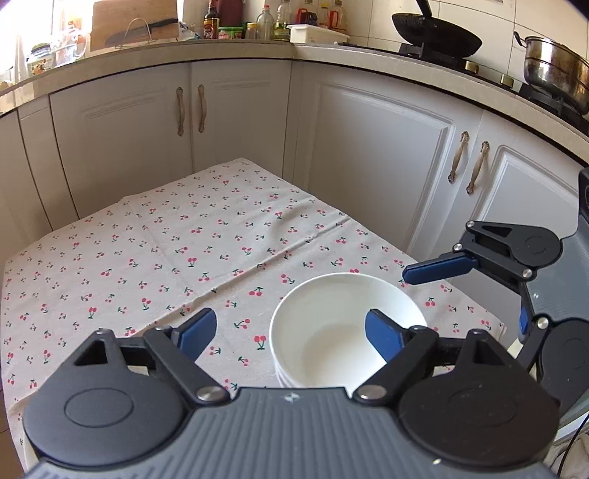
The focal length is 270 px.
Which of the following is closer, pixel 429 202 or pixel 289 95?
pixel 429 202

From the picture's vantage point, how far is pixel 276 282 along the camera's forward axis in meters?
0.33

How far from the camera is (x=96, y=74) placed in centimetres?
38.6

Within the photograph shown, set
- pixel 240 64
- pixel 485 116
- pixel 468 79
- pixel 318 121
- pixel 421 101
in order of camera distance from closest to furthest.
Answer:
pixel 468 79
pixel 485 116
pixel 421 101
pixel 240 64
pixel 318 121

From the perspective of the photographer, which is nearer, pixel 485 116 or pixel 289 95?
pixel 485 116

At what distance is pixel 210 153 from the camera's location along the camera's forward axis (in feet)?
2.56

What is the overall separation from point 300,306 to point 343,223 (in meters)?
0.25

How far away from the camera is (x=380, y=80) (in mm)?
612

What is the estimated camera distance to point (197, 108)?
0.66 metres

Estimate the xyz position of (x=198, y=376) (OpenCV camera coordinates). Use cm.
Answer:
(-2.6, 3.6, 6.8)

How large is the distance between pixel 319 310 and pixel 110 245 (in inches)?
12.96

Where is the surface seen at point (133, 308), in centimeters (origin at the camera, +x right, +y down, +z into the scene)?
(-18.3, 7.0, 27.6)

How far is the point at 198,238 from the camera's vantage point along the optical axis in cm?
37.7

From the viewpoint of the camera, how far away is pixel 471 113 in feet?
1.58

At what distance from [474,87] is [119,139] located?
83.9 cm

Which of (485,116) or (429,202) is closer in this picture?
(485,116)

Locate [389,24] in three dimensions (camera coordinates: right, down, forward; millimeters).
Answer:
(431, -986, 857)

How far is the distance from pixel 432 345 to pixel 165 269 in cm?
32.1

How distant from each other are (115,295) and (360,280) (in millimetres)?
283

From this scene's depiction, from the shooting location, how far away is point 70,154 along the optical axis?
18.45 inches

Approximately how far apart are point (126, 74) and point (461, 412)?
2.471ft

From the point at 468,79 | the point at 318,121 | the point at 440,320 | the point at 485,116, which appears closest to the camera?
the point at 440,320

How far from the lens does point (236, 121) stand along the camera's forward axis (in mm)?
781
